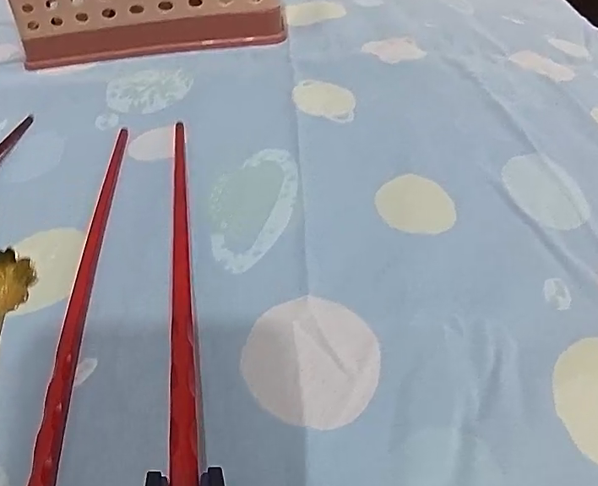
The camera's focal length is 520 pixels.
Say the depth of point column 15, row 180.
About 24.2cm.
Depth-wise, which is further back, point column 525, row 113 or point column 356, row 312?
That's point column 525, row 113.
What's the camera depth reading for point column 428, row 79?
Estimated at 29.9cm.
